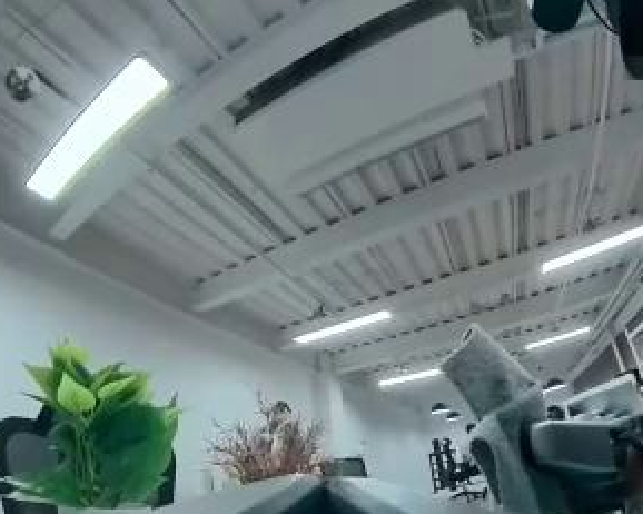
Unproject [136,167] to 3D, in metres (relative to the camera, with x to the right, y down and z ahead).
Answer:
(-1.330, -0.677, 2.274)

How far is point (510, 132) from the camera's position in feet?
8.71

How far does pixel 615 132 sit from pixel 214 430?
4.93m

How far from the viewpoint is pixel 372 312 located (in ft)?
14.34

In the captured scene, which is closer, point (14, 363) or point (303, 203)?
point (14, 363)

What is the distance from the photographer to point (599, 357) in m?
4.33

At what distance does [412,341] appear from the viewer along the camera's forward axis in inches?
191.73

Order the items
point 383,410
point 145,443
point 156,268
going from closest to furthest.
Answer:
point 145,443 < point 156,268 < point 383,410

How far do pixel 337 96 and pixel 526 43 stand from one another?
4.319ft

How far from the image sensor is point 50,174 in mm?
1831

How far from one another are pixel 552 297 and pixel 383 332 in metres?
2.57

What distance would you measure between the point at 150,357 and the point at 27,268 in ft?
4.65

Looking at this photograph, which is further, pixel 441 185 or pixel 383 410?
pixel 383 410

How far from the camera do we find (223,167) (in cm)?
274.3

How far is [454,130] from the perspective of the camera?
2.42 metres

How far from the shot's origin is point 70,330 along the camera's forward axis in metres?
2.48

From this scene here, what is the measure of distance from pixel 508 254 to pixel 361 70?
3005 mm

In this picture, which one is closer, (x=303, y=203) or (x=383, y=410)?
(x=303, y=203)

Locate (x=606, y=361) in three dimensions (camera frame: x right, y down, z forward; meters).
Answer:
(4.575, 1.515, 4.220)

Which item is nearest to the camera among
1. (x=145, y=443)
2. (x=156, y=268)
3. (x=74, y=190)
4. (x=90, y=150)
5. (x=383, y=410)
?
(x=145, y=443)

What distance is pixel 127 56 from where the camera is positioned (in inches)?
73.20

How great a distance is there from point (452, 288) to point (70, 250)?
423.9 cm

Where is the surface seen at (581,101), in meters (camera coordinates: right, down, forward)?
(2.180, -1.402, 2.370)
